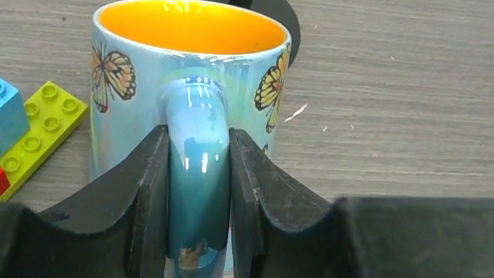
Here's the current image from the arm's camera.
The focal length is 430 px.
**Question:** Is the orange butterfly near (114, 73) sitting left or right of the fingertips? Answer in JSON.
**Answer:** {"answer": "left"}

**Question:** Estimate the straight-line distance from the gripper tips to the blue handle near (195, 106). Give it in mm. Answer in JSON.
**Answer:** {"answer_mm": 18}

**Question:** distance camera the orange butterfly near (114, 73)
Give it in mm. Answer in JSON.
**Answer:** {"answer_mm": 155}

